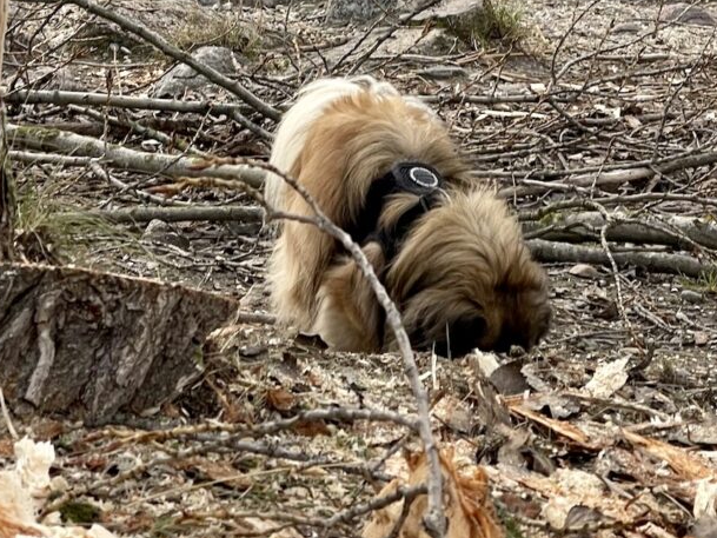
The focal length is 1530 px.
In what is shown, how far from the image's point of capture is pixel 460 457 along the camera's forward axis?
420 centimetres

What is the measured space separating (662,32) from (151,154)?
5.56 m

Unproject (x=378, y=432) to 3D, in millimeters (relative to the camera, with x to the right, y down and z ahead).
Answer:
(54, 444, 4175)

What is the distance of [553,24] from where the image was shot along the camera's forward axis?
11.5 metres

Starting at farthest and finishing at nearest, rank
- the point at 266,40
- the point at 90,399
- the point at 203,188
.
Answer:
1. the point at 266,40
2. the point at 203,188
3. the point at 90,399

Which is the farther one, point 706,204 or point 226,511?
point 706,204

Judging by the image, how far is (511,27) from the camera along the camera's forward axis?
33.6ft

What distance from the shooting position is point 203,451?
341 centimetres

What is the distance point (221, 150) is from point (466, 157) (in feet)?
3.89

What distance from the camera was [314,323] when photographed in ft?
19.6

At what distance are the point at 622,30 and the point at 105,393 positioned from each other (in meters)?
7.97

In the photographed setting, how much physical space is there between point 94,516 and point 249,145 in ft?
14.0

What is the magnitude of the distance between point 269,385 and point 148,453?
811 millimetres

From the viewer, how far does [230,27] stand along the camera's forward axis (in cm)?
976

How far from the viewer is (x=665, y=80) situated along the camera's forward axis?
935 cm

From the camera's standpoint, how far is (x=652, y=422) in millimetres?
4980

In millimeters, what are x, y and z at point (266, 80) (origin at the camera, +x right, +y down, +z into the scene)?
(-471, -967, 7863)

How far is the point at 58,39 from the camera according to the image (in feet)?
31.2

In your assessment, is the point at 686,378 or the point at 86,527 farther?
the point at 686,378

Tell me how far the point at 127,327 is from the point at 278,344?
1343mm

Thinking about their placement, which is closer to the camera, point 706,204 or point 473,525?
point 473,525

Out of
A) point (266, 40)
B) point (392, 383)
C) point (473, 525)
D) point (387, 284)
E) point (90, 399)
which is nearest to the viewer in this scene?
point (473, 525)

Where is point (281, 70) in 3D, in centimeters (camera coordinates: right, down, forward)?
(-46, -121, 930)
